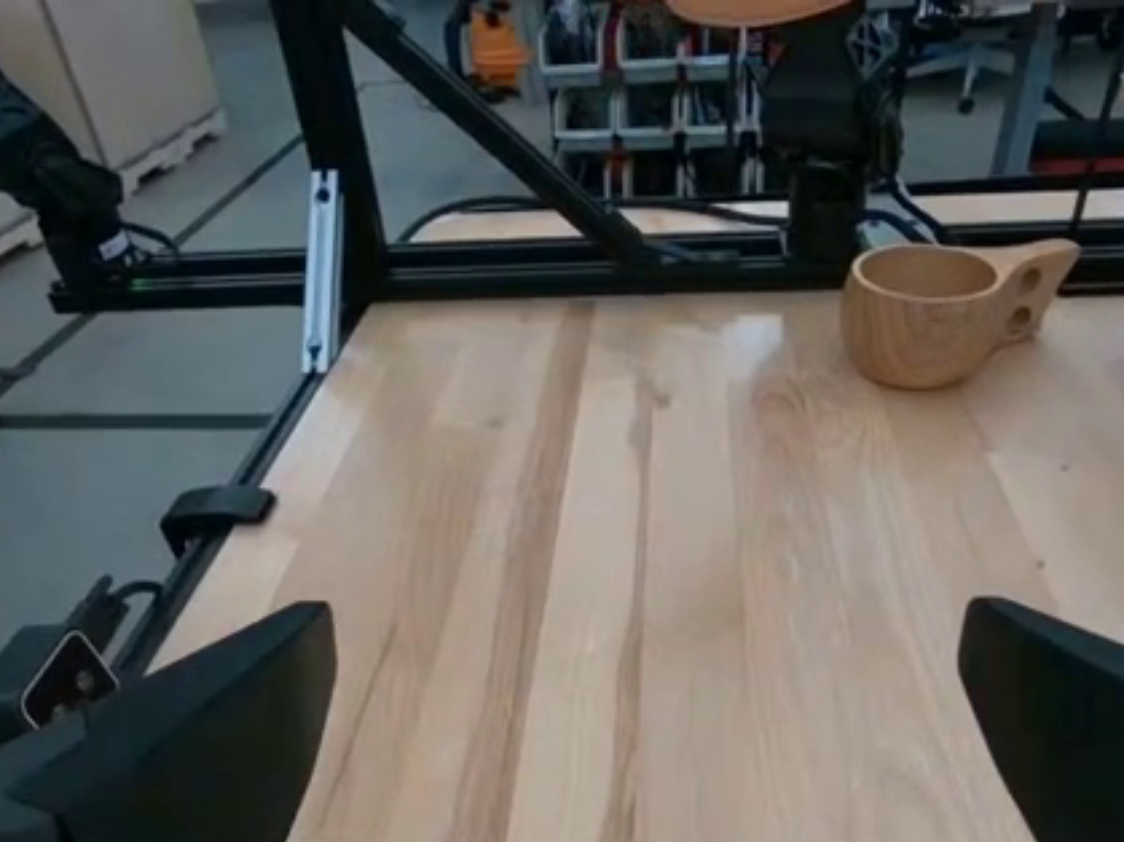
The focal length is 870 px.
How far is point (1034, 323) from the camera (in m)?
0.57
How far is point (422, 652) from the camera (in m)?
0.40
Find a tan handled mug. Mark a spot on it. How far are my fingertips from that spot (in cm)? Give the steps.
Where the fingertips would meet: pixel (645, 636), depth ≈ 10.9 cm
Tan handled mug: pixel (934, 309), depth ≈ 49.8 cm
Forward = object depth - fingertip depth = 49.8 - 10.9 = 38.9 cm
Right of the fingertips ≈ 20.4 cm
Down from the fingertips ≈ -12.1 cm
Straight-line distance = √(forward² + right² + down²) = √(38.9² + 20.4² + (-12.1)²) = 45.6 cm
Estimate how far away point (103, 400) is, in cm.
231.1
